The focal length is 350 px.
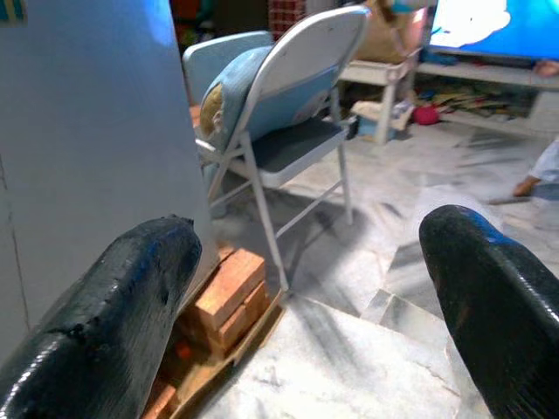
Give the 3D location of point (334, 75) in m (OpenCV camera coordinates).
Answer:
(0.159, -0.380, 1.027)

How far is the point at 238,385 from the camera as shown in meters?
0.850

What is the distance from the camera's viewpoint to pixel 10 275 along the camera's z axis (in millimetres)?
425

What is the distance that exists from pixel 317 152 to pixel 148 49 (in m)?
0.558

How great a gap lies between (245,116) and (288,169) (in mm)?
185

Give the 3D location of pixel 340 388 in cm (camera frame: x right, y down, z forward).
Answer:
(14.3, 44.3, 84.0)

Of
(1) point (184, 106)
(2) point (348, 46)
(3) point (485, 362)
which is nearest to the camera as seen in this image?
(3) point (485, 362)

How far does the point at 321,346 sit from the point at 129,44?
809 millimetres

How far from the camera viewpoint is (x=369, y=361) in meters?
0.893

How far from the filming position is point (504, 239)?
0.075 meters

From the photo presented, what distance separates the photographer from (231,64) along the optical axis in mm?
769

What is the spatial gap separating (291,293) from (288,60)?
65.7 cm

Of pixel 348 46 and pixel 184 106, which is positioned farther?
pixel 348 46

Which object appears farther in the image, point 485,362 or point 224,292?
point 224,292

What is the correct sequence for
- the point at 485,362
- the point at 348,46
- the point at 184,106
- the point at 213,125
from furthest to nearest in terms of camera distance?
the point at 348,46 → the point at 213,125 → the point at 184,106 → the point at 485,362

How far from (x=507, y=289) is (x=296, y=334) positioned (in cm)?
94.9

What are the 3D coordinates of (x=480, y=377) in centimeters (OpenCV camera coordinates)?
(4.4, 3.8, 7.6)

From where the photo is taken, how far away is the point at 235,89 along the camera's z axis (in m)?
0.756

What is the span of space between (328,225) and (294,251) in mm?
190

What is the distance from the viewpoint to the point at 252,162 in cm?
87.8

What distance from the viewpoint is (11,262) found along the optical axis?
424 mm

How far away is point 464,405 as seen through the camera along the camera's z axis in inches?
31.86
